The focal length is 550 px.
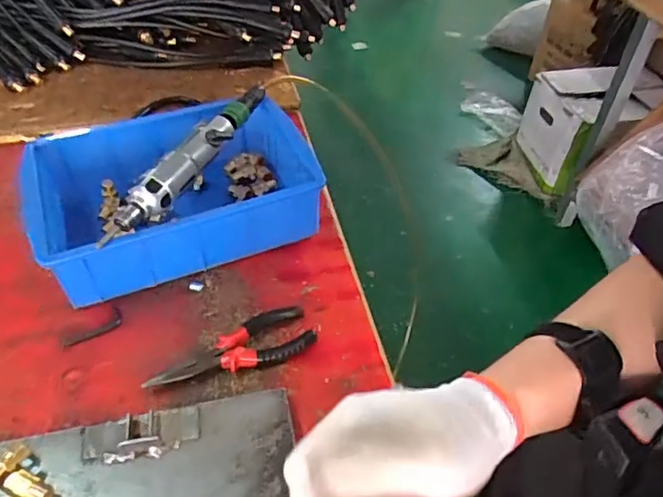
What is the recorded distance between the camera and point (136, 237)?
20.28 inches

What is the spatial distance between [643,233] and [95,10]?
2.780 feet

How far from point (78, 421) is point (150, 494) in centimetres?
10.6

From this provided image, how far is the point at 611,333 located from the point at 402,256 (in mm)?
1246

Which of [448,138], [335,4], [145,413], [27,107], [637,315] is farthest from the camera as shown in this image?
[448,138]

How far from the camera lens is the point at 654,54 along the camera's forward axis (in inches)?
65.24

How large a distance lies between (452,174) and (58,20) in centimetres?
134.0

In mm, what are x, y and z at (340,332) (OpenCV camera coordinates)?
(9, 84, 548)

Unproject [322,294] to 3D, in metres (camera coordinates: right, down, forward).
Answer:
(-0.010, 0.049, 0.582)

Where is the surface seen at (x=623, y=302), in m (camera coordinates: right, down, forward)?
(0.209, 0.039, 0.393)

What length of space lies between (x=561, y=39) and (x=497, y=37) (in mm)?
311

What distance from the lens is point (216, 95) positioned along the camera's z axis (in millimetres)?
832

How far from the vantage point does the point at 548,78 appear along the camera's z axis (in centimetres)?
170.5

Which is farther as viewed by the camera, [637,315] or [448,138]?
[448,138]

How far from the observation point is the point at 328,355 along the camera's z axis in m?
0.528

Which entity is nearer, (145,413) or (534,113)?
(145,413)

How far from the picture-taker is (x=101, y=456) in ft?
1.438

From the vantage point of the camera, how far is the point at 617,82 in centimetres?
149.6

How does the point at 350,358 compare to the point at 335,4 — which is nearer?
the point at 350,358

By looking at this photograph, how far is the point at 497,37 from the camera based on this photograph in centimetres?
241.6

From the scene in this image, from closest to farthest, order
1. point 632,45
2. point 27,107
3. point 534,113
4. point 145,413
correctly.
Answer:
point 145,413 → point 27,107 → point 632,45 → point 534,113

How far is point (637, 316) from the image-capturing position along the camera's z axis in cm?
38.1

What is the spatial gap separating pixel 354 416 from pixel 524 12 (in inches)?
97.07
